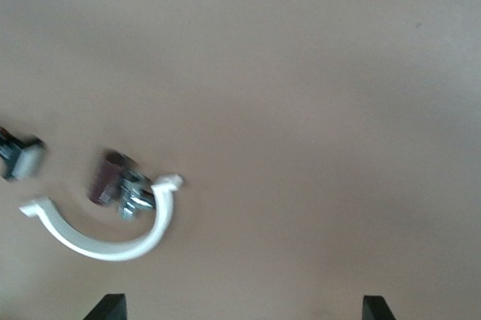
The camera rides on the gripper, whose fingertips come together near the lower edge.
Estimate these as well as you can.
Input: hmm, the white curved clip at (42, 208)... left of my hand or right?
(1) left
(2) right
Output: (1) left
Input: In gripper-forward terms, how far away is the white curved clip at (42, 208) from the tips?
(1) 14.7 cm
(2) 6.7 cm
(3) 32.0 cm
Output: (3) 32.0 cm
